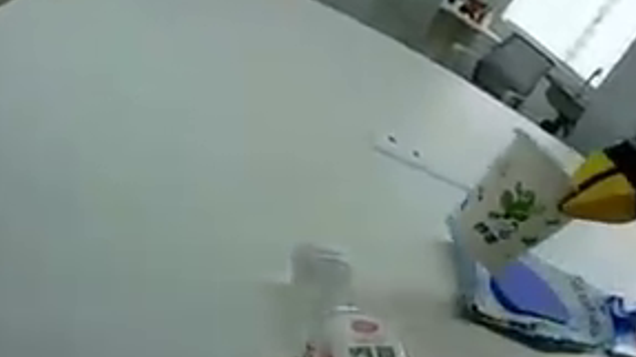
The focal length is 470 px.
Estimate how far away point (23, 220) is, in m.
0.21
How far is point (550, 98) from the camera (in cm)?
303.8
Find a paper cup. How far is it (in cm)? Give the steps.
Location: (508, 211)
Endpoints: (482, 182), (549, 236)
Size in the image = sqrt((549 - 482)^2 + (236 - 182)^2) = 86 px
Real size ≈ 5.8 cm
Depth = focal length * real size / size in the image = 470 * 5.8 / 86 = 31.7 cm
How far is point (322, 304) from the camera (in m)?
0.24
